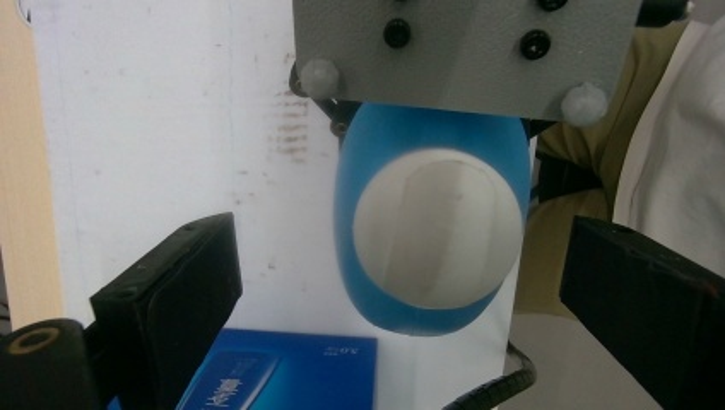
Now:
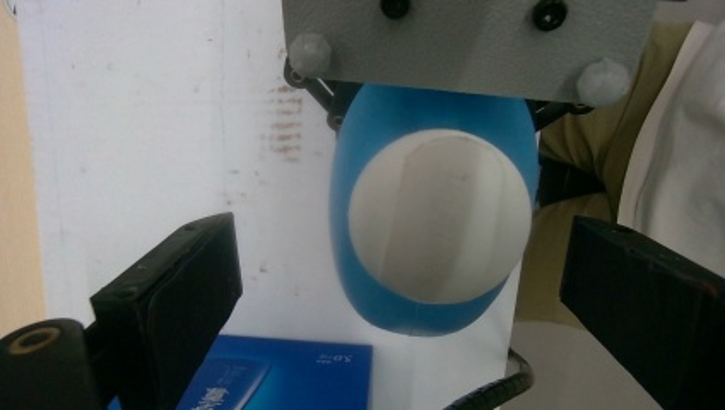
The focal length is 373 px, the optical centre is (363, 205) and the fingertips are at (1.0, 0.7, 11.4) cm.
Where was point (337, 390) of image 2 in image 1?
[345, 380]
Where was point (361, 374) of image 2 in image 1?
[367, 366]
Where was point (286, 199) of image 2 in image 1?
[293, 198]
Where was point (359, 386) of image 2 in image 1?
[366, 377]
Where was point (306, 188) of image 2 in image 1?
[313, 188]
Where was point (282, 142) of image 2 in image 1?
[289, 144]
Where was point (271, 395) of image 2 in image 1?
[281, 386]
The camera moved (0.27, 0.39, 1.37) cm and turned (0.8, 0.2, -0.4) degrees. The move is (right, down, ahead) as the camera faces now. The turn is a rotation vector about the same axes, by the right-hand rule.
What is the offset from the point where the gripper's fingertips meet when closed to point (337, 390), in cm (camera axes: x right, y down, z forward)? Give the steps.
Same point in image 1: (345, 380)
Lens distortion: small
Corrected for the turn = (345, 380) rotated by (-0.8, -0.2, 0.4) degrees = (342, 386)
Shift in x = 342 − 337 = 5 px, too small to triangulate
Depth by eye ≈ 31.8 cm
Right of the camera = (x − centre x) × depth / focal length = (337 − 363) × 31.8 / 373 = -2.2 cm
Down from the camera = (y − centre y) × depth / focal length = (390 − 205) × 31.8 / 373 = 15.8 cm
From the fingertips = (right, down, depth) − fingertips = (-2.2, 15.8, 31.8) − (1.0, 0.7, 11.4) = (-3.2, 15.1, 20.4) cm
If I closed now, would that point be between the fingertips? no
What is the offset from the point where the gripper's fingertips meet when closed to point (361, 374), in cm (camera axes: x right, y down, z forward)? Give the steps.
Same point in image 1: (367, 366)
Lens distortion: small
Corrected for the turn = (367, 366) rotated by (-0.8, -0.2, 0.4) degrees = (365, 372)
Shift in x = 365 − 361 = 4 px, too small to triangulate
Depth by eye ≈ 33.9 cm
Right of the camera ≈ -0.1 cm
Down from the camera ≈ 15.5 cm
From the fingertips = (right, down, depth) − fingertips = (-0.1, 15.5, 33.9) − (1.0, 0.7, 11.4) = (-1.1, 14.8, 22.5) cm
If I closed now, would that point be between the fingertips? no
